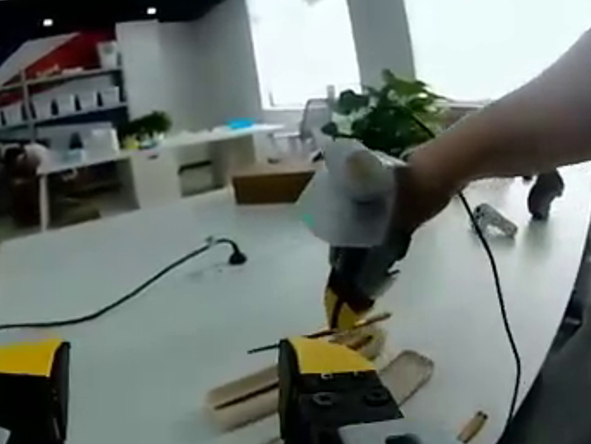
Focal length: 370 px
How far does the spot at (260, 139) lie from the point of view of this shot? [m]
about 3.520 m
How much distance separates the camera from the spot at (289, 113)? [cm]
about 457.6 cm
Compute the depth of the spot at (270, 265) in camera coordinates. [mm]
about 744 mm
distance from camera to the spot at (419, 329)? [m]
about 0.500 m
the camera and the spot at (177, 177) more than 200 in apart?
no
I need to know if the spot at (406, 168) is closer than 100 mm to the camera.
no
